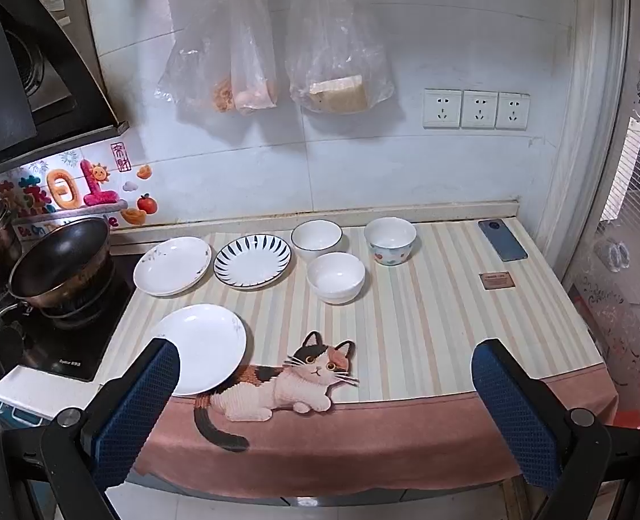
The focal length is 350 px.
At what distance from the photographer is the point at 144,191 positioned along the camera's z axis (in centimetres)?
84.3

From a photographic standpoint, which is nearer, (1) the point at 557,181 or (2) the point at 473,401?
(2) the point at 473,401

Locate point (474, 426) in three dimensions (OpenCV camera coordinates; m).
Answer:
(0.238, 0.263, 0.461)

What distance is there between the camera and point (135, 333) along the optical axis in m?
0.676

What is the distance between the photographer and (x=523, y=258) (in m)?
0.725

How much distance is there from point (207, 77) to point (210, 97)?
4.5cm

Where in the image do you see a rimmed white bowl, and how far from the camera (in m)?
(317,238), 0.805 m

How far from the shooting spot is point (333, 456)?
0.472m

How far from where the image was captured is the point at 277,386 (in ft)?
1.858

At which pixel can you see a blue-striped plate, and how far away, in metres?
[252,261], 0.827 metres

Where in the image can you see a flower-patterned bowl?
[389, 241]

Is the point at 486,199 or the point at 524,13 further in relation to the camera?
the point at 486,199

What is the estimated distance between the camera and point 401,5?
53.7cm

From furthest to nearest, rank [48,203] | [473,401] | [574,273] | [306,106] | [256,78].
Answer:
[48,203] → [574,273] → [306,106] → [256,78] → [473,401]

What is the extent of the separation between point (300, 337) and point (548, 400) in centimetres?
58.8

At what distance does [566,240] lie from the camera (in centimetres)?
72.8

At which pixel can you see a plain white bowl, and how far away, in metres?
(335,276), 0.732 metres

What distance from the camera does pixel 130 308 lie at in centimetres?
73.3

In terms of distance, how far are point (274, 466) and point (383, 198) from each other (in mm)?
646

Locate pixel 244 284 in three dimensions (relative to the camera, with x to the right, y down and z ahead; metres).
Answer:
(-0.165, 0.055, 0.753)

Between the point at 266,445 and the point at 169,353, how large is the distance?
0.456m
